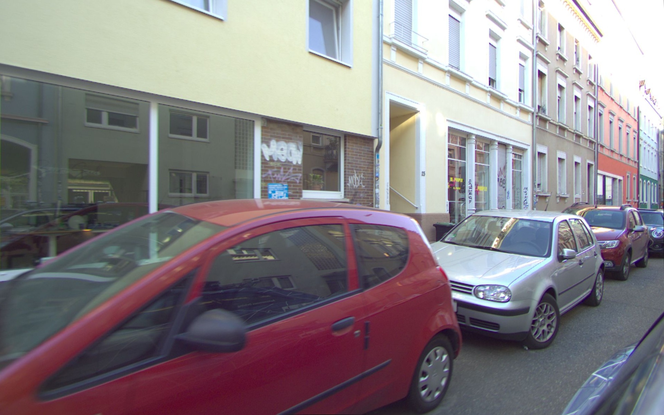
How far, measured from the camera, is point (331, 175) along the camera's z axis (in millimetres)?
8822

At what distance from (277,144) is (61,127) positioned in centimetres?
586

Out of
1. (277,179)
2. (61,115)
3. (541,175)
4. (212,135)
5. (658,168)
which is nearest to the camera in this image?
(277,179)

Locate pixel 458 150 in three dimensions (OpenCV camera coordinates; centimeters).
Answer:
(522, -204, 1366)

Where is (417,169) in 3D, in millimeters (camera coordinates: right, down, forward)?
(2406, -870, 9211)

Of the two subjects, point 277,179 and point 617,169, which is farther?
point 617,169

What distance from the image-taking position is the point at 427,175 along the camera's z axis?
30.4ft

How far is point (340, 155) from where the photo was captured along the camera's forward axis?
7426 millimetres

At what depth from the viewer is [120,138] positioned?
9.46 metres

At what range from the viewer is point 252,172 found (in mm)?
6086

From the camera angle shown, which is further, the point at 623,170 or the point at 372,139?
the point at 623,170

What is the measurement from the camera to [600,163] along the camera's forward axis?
2024 cm

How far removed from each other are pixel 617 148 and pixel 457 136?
19.7 metres

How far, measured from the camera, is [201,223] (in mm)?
1814

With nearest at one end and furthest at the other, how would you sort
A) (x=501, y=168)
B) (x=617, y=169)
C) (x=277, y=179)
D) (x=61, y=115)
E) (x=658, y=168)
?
(x=277, y=179)
(x=61, y=115)
(x=501, y=168)
(x=617, y=169)
(x=658, y=168)

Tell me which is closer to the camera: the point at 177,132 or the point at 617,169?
the point at 177,132

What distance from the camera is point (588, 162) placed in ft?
62.5

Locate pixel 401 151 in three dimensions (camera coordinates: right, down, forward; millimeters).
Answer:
(2077, -1407, 9621)

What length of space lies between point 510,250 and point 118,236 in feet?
13.7

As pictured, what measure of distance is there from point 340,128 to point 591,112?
20.1 meters

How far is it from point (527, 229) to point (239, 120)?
551cm

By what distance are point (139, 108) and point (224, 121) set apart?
1730mm

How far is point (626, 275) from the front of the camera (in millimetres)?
7259
